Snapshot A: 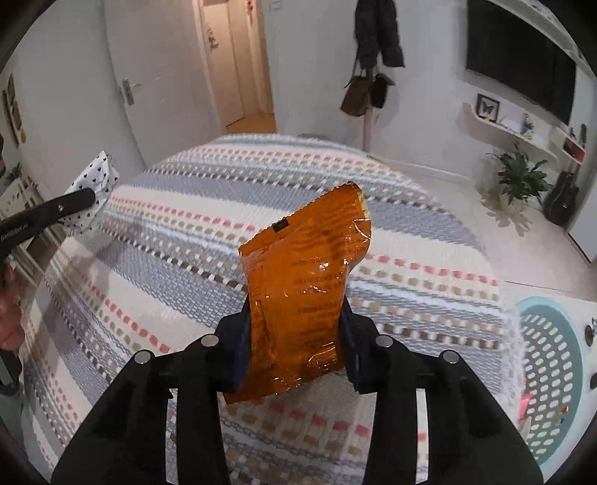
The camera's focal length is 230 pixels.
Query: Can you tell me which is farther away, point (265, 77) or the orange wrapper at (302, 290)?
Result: point (265, 77)
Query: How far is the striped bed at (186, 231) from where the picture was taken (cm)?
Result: 20.7
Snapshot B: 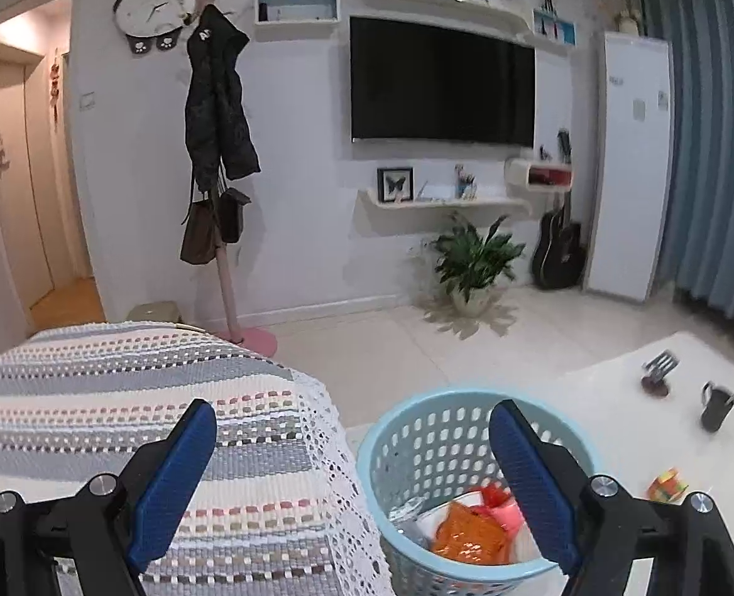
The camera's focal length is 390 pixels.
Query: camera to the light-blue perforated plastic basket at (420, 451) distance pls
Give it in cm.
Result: 48.7
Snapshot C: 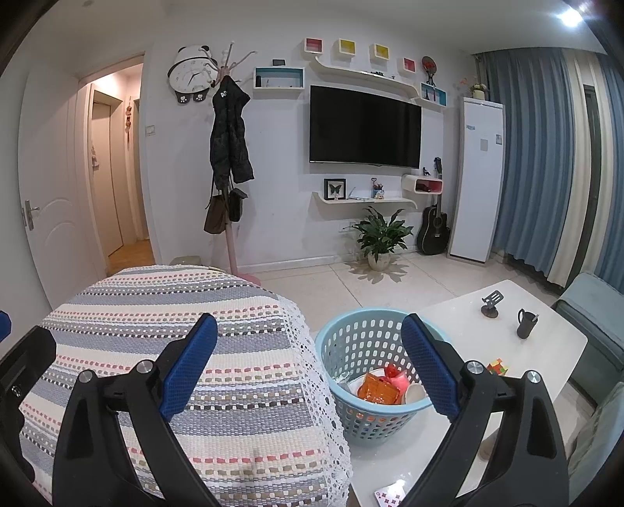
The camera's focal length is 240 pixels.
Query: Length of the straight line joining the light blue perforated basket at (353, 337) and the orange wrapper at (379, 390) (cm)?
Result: 13.9
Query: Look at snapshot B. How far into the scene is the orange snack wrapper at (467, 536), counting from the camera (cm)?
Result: 38.1
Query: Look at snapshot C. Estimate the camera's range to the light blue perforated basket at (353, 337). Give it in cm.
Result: 51.9
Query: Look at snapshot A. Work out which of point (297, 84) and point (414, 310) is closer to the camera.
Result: point (414, 310)
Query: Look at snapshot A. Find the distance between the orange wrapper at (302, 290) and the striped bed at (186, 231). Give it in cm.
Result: 15.9
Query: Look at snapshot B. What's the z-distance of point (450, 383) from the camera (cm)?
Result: 154.5
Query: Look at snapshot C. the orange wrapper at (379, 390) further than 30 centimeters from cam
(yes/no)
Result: Yes
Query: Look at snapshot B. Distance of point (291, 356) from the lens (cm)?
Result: 172.8
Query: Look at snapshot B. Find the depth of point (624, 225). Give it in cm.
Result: 200.6
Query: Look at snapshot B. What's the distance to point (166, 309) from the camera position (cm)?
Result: 159.8
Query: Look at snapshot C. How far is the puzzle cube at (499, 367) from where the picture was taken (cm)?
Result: 50.8
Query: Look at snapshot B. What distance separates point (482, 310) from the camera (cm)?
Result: 203.3
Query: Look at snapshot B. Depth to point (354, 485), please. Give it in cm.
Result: 26.8
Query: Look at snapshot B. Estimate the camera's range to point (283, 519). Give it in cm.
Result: 23.2
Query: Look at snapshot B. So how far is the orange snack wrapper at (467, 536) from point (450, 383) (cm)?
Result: 118.7
